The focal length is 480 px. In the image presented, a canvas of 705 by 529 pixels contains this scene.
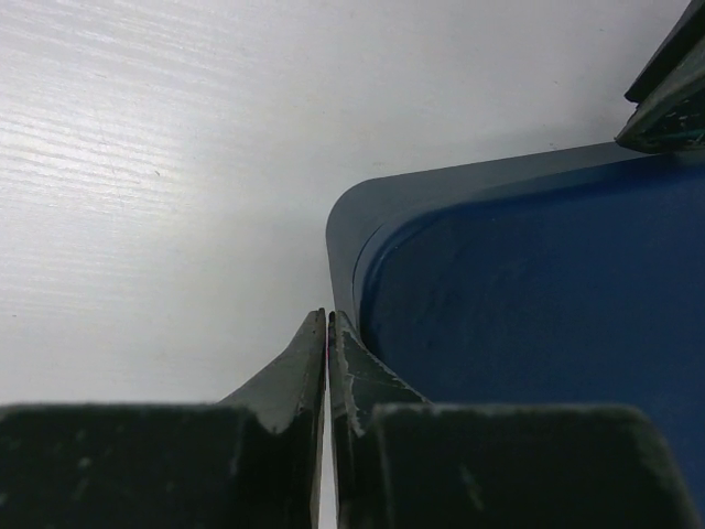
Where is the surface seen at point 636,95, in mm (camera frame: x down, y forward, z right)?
(-55, 157, 92)

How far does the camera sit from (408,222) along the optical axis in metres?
0.13

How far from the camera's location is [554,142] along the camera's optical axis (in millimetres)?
200

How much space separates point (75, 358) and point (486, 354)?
0.16 metres

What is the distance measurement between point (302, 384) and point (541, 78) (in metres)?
0.16

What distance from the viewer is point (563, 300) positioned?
0.15 m

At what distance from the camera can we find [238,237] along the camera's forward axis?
184mm

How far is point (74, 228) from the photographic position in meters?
0.17

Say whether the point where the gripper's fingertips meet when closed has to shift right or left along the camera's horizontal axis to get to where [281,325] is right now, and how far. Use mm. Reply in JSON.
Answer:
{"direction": "left", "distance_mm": 22}

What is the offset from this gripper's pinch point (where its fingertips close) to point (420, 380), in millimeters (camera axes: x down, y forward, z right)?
(17, -7, 28)

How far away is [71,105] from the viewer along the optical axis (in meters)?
0.16

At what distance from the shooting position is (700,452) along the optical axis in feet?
0.57

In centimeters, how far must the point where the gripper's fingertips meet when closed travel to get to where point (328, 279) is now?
5.0

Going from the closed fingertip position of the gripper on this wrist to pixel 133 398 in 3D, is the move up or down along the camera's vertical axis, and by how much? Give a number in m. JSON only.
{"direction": "down", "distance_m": 0.040}

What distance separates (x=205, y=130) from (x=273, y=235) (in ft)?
0.15

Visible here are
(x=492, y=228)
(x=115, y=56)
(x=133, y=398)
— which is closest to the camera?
(x=492, y=228)

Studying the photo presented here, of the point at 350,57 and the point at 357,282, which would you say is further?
the point at 350,57

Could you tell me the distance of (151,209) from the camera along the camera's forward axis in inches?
6.82

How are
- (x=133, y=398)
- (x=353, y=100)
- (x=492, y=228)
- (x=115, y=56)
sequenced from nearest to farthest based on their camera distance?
(x=492, y=228)
(x=115, y=56)
(x=353, y=100)
(x=133, y=398)

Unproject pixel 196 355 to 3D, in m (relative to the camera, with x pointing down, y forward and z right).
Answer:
(0.038, 0.197, -0.066)

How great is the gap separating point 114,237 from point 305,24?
0.10 meters

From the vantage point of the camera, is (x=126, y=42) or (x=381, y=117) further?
(x=381, y=117)

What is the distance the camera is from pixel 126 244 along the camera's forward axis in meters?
0.17

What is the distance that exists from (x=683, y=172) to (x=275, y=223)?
134mm

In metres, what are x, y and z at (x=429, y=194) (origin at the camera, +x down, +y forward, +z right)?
(-0.023, 0.157, 0.025)

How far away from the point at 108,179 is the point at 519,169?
15.0 centimetres

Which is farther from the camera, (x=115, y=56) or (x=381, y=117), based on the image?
(x=381, y=117)
